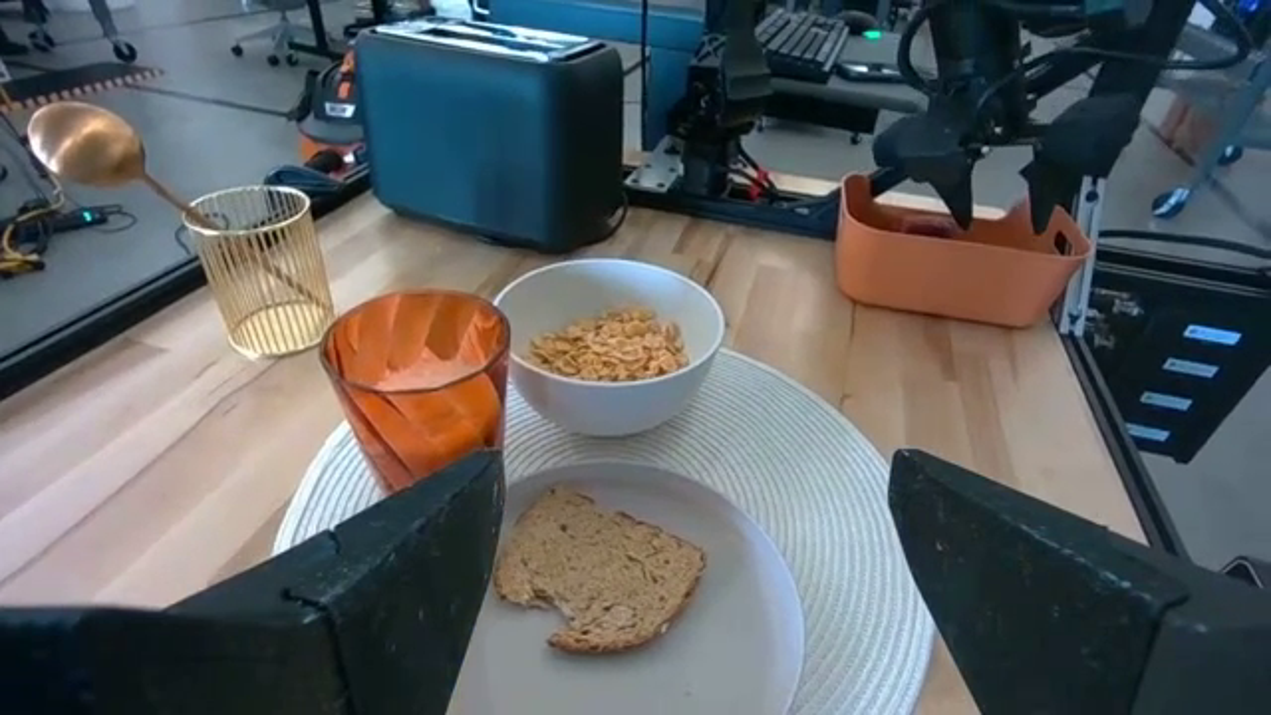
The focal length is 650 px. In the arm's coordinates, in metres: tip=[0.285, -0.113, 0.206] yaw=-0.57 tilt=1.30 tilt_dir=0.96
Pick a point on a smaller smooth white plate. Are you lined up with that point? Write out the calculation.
Smaller smooth white plate: pixel (721, 666)
Spot straight below the gripper: below the picture
Error right in the picture ≈ 0.051 m
Error up in the picture ≈ 0.082 m
Picture right, in the arm's axes = (cos(yaw), sin(yaw)) = (cos(-0.57), sin(-0.57)) = (0.842, -0.540)
Picture up, in the arm's axes = (-sin(yaw), cos(yaw)) = (0.540, 0.842)
Move = error right · picture right + error up · picture up = 0.051 · (0.842, -0.540) + 0.082 · (0.540, 0.842) = (0.087, 0.042) m
Target = tip + move = (0.285, -0.113) + (0.087, 0.042) = (0.372, -0.071) m
Distance to move = √(0.087² + 0.042²) = 0.097 m
Lined up (within 0.02 m)? 0.097 ≥ 0.02, so no
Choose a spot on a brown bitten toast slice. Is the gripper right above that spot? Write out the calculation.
Brown bitten toast slice: pixel (592, 563)
Spot straight below the gripper: below the picture
Error right in the picture ≈ -0.013 m
Error up in the picture ≈ 0.131 m
Picture right, in the arm's axes = (cos(yaw), sin(yaw)) = (cos(-0.57), sin(-0.57)) = (0.842, -0.540)
Picture up, in the arm's axes = (-sin(yaw), cos(yaw)) = (0.540, 0.842)
Move = error right · picture right + error up · picture up = -0.013 · (0.842, -0.540) + 0.131 · (0.540, 0.842) = (0.060, 0.117) m
Target = tip + move = (0.285, -0.113) + (0.060, 0.117) = (0.345, 0.004) m
Distance to move = √(0.060² + 0.117²) = 0.131 m
Lined up (within 0.02 m)? 0.131 ≥ 0.02, so no
